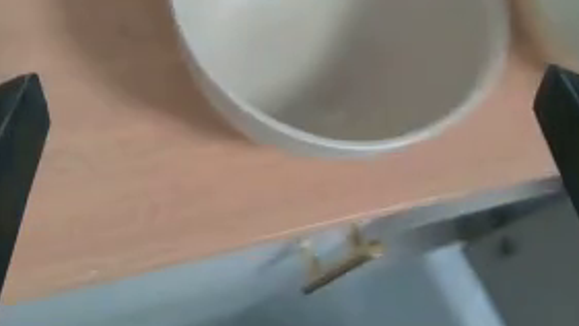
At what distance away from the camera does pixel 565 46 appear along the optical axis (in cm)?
34.1

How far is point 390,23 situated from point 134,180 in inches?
5.56

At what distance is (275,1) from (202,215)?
4.34 inches

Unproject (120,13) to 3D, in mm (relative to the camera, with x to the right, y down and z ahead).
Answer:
(-72, -64, 283)

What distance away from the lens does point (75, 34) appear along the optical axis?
27.3 centimetres

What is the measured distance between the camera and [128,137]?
0.861 feet

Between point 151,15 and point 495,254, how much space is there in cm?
74.8

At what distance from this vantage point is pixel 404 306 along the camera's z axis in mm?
1070

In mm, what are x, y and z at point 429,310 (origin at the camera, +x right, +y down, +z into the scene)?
(218, 227, 1080)

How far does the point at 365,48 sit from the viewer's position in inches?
12.25

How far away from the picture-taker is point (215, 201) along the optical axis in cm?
26.2

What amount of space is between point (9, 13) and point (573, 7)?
280mm

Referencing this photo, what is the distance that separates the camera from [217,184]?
10.44 inches

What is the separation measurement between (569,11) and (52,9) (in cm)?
25.9

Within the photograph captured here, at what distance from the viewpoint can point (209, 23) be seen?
28.5cm

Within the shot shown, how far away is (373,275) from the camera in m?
1.072

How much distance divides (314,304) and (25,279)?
2.730 feet

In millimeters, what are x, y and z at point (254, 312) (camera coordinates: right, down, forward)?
(-50, 218, 1008)
